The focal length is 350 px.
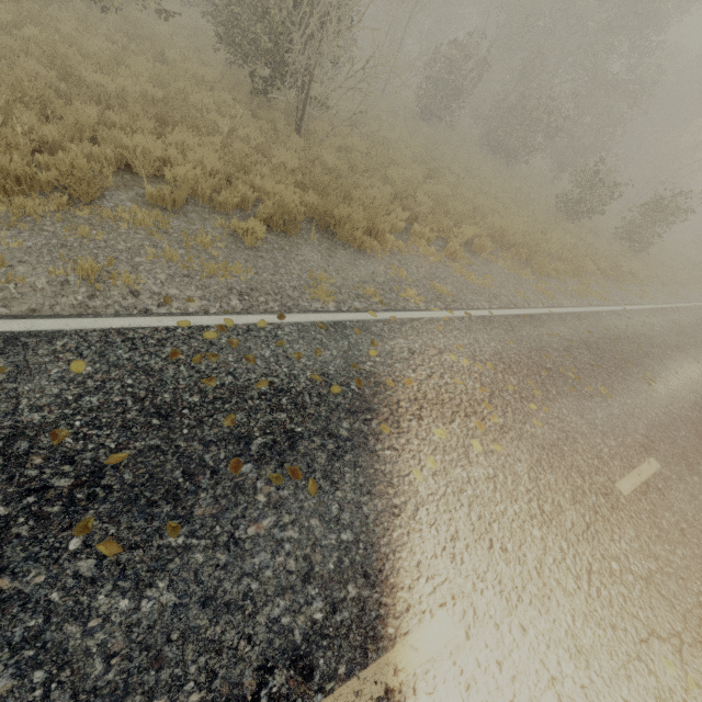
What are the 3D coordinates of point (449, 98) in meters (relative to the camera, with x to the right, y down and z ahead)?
(5.97, -15.36, 21.33)

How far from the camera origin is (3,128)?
5.13m

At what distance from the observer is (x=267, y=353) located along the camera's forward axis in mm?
4090

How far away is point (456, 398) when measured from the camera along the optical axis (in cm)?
480

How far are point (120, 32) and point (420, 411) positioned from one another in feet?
46.7

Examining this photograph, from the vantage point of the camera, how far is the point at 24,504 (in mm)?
2318

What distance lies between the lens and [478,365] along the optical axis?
18.3ft

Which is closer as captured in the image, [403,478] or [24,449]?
[24,449]

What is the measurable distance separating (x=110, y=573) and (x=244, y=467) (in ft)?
3.55

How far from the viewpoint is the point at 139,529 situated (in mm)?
2453

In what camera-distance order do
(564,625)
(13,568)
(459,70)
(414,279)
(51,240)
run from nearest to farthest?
(13,568)
(564,625)
(51,240)
(414,279)
(459,70)

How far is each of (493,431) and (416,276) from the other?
3879mm

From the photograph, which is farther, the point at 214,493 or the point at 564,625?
the point at 564,625

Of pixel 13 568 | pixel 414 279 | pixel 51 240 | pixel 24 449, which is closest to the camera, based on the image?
pixel 13 568

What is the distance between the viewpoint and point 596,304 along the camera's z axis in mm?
10922

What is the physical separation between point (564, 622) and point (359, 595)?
203cm

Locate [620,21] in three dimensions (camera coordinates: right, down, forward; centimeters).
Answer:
(1377, -1686, 1795)

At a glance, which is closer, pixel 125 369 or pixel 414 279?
pixel 125 369

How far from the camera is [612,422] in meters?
5.94

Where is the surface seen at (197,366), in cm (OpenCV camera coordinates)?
(-157, 16, 360)

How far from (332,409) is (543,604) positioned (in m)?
2.67

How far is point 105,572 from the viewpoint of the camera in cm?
223

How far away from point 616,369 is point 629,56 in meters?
23.7
